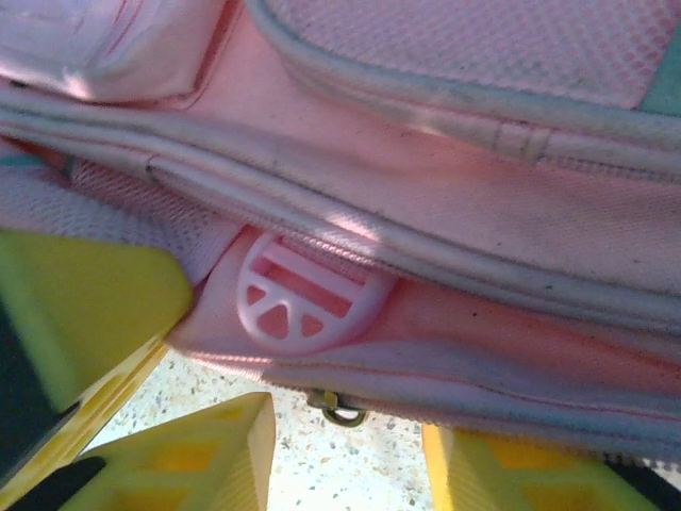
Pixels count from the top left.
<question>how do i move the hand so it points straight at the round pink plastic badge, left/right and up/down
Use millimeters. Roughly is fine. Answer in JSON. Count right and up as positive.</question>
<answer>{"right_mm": -9, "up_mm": 28}</answer>
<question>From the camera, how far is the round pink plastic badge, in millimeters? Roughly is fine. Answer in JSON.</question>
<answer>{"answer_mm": 83}</answer>
